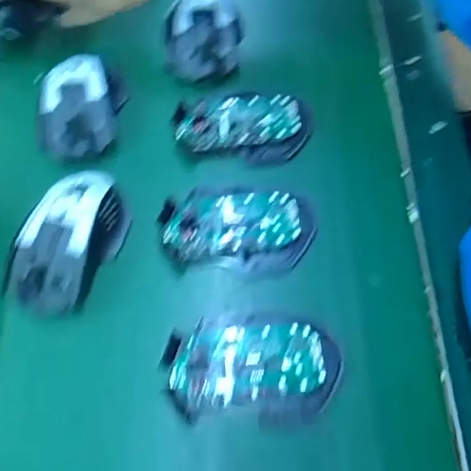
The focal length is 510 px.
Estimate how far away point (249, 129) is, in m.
0.428
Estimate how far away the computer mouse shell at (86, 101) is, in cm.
43.5
